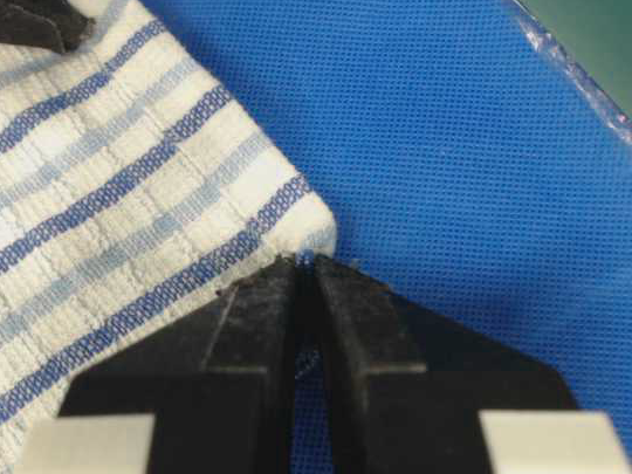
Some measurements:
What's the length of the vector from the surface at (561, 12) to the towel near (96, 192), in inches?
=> Around 4.6 inches, point to point.
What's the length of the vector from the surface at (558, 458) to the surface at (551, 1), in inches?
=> Around 5.4 inches, point to point.
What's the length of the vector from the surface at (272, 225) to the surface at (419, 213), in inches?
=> Around 1.3 inches, point to point.
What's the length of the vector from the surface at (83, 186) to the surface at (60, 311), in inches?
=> Around 1.1 inches, point to point.
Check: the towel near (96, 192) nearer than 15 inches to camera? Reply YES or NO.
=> YES
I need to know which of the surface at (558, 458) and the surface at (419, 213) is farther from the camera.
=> The surface at (419, 213) is deeper.
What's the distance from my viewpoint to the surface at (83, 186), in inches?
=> Depth: 6.5 inches.
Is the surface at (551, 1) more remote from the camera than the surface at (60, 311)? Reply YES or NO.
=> YES
